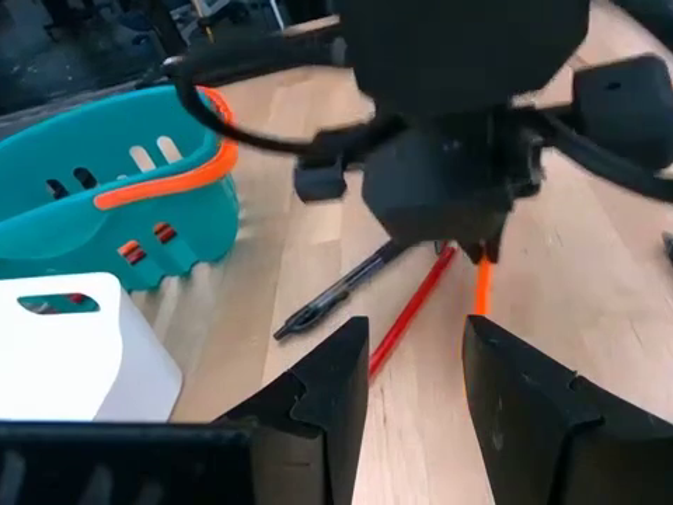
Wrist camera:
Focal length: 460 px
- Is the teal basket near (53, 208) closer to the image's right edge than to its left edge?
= no
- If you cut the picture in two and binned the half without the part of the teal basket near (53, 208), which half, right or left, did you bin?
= right
